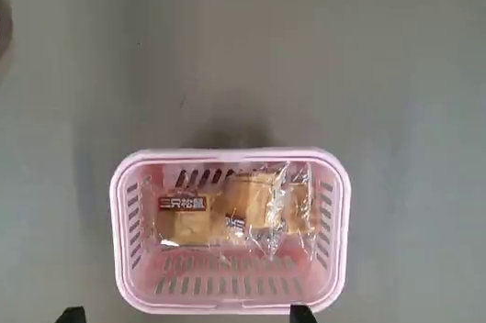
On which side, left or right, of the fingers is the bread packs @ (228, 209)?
It's right for the bread packs @ (228, 209).
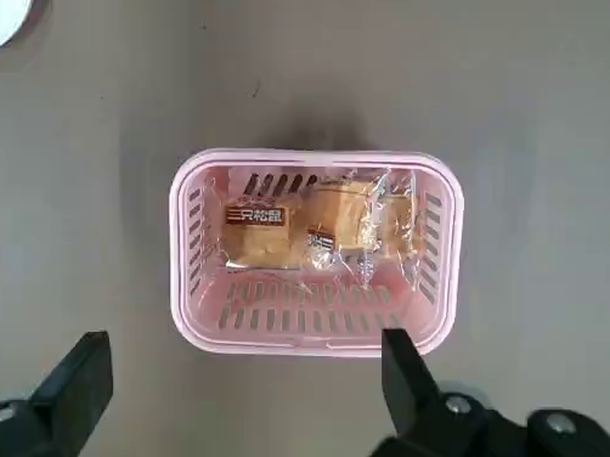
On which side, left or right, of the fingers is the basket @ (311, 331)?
It's right for the basket @ (311, 331).
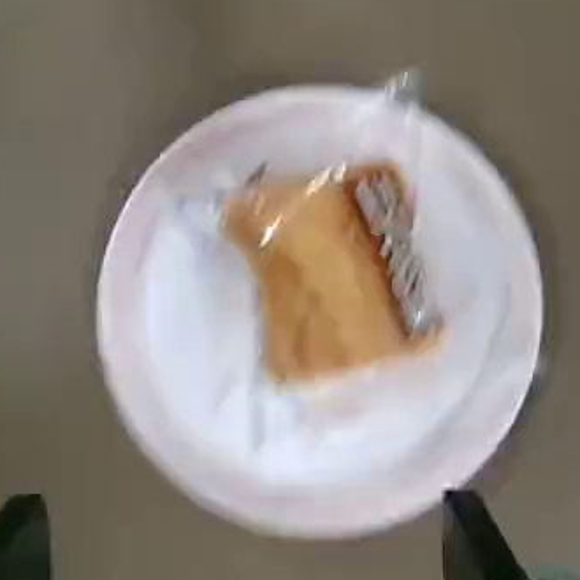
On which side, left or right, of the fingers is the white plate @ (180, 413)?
It's left for the white plate @ (180, 413).
